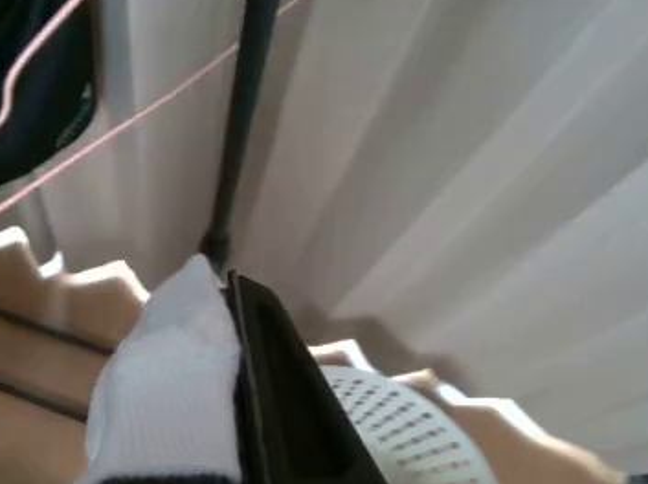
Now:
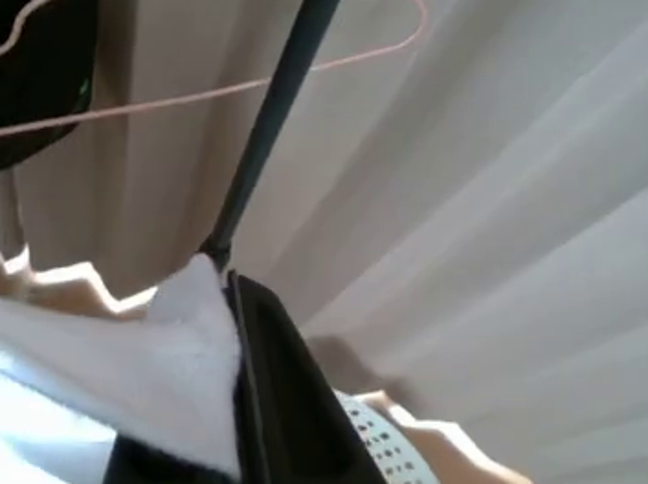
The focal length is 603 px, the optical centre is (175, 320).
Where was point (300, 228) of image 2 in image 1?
[321, 210]
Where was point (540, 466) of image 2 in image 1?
[598, 442]
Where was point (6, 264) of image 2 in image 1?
[41, 269]
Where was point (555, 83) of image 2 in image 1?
[558, 39]
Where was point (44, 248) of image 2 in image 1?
[76, 251]
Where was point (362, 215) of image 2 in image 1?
[380, 193]
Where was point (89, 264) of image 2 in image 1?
[121, 262]
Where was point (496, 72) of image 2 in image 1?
[495, 33]
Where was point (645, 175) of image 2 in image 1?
out of view
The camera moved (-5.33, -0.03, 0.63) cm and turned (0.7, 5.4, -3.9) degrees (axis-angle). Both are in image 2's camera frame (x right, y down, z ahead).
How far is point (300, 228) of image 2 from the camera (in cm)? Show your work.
Same point in image 1: (321, 210)
Lens distortion: small
With the camera's turn undone = (321, 210) rotated by (-0.7, -5.4, 3.9) degrees = (269, 228)
Shift in x = 269 − 300 = -31 px
Pixels from centre = 269 − 175 = 94 px
Depth = (focal length × move right − pixels from centre × move ahead) ÷ shift = (603 × (-5.33) − 94 × 0.63) ÷ (-31) = (-3213.99 − 59.22) ÷ (-31) = -3273.21 ÷ (-31) = 105.6 cm
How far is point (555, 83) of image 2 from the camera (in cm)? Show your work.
Same point in image 1: (558, 39)
Lens distortion: small
With the camera's turn undone = (558, 39) rotated by (-0.7, -5.4, 3.9) degrees = (497, 86)
Shift in x = 497 − 555 = -58 px
Pixels from centre = 497 − 175 = 322 px
Depth = (focal length × move right − pixels from centre × move ahead) ÷ shift = (603 × (-5.33) − 322 × 0.63) ÷ (-58) = (-3213.99 − 202.86) ÷ (-58) = -3416.85 ÷ (-58) = 58.9 cm
